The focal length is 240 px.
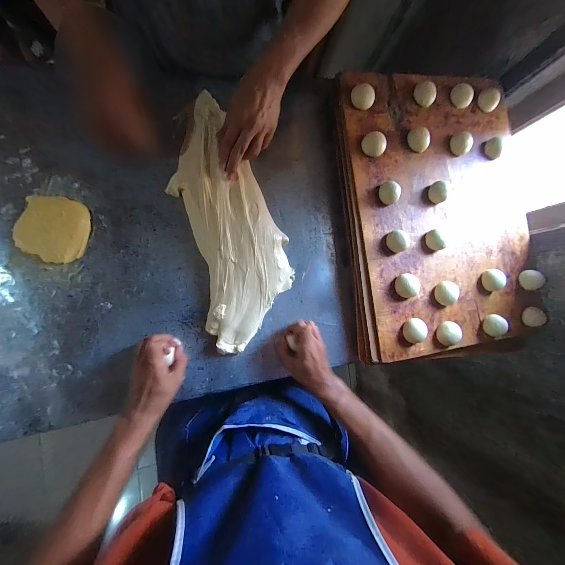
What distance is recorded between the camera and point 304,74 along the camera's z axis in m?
0.533

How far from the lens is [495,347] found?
67.2 cm

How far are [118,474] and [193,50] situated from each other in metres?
0.678

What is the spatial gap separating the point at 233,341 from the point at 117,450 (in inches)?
8.60

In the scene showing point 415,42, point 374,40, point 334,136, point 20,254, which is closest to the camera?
point 20,254

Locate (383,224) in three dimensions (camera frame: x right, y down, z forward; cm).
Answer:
(20.6, -11.9, 48.7)

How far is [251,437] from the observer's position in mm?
390

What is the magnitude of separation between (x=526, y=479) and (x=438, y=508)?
66.8cm

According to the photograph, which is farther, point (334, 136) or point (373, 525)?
point (334, 136)

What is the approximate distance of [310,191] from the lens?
0.507 metres

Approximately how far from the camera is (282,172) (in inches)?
20.09

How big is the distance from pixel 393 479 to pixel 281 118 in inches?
27.52

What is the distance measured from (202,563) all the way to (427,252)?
1.843 ft

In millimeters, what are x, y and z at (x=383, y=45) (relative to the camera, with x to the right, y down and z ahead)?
(400, -942, 950)

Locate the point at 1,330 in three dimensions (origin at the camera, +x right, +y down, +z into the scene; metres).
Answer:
(-0.453, 0.077, 0.385)

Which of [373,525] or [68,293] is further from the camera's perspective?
[68,293]

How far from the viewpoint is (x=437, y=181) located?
0.505 m

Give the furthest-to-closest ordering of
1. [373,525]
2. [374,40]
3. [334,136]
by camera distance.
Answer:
1. [374,40]
2. [334,136]
3. [373,525]

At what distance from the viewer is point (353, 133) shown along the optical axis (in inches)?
19.28

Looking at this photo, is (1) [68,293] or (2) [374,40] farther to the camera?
(2) [374,40]

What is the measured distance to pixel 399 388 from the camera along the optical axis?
108.6cm

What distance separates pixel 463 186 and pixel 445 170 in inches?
2.20

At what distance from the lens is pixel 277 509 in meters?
0.219
